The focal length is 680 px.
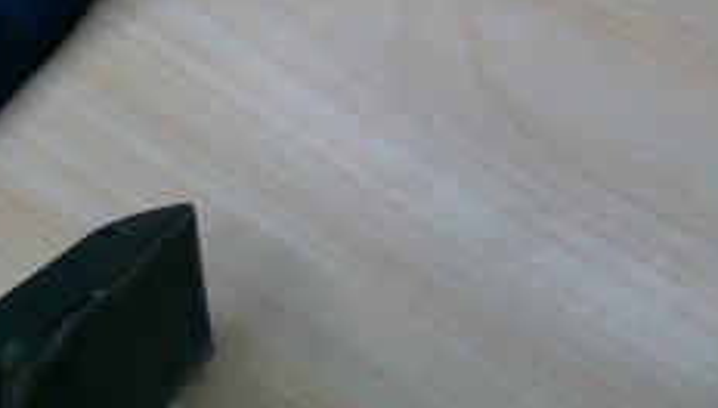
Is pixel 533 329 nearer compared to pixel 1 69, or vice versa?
pixel 533 329

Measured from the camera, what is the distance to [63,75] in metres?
0.138

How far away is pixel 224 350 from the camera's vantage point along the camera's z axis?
10.7cm

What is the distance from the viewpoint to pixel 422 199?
11.2 centimetres

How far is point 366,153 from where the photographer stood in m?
0.117

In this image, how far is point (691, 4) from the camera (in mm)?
121

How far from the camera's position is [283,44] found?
0.130 metres

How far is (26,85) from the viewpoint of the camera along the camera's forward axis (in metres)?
0.139

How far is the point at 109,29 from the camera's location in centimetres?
14.0

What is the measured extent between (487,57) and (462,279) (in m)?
0.043

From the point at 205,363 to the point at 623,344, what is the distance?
0.063 metres

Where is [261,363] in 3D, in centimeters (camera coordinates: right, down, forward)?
(-1.4, 2.4, 10.5)

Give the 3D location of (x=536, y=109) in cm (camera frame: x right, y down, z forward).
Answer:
(3.2, -1.7, 11.6)

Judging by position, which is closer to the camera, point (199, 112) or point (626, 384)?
point (626, 384)

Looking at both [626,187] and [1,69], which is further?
[1,69]

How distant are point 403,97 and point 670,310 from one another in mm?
58

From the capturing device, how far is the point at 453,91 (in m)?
0.120

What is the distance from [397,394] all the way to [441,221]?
28 millimetres

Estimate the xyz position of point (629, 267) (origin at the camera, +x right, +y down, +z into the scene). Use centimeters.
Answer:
(4.3, 1.0, 10.1)

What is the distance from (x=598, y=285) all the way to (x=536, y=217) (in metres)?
0.015
